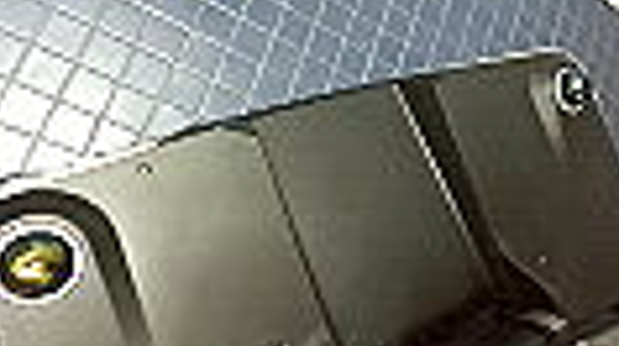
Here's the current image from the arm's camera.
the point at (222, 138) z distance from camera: 388 millimetres
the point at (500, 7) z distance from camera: 846 millimetres
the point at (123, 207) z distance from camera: 356 millimetres
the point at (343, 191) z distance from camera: 452 millimetres
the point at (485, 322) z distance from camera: 426 millimetres
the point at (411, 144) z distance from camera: 487 millimetres
